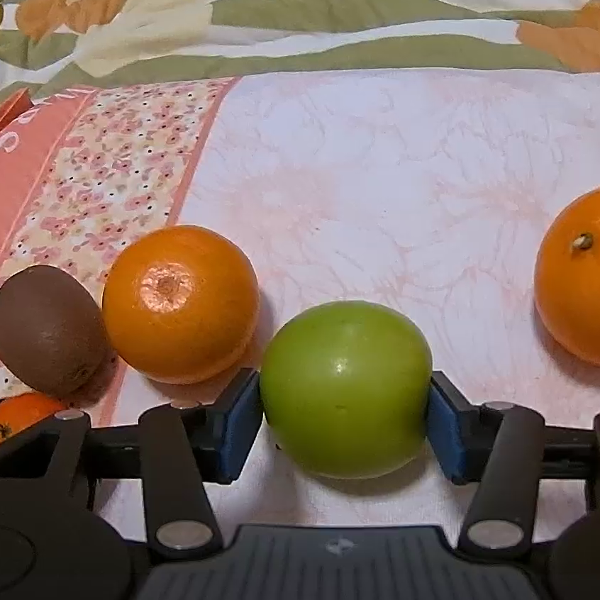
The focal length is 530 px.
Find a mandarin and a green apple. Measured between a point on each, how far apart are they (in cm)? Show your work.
Mandarin: pixel (181, 291), depth ≈ 17.1 cm
Green apple: pixel (347, 371), depth ≈ 12.3 cm
Gap in the image plane ≈ 5.6 cm
Depth gap = 17.1 - 12.3 = 4.8 cm
Total distance = sqrt(gap in the image plane^2 + depth gap^2) = sqrt(5.6^2 + 4.8^2) = 7.4 cm
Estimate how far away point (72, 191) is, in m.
0.278
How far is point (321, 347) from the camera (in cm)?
12.8
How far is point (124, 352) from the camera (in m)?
0.176
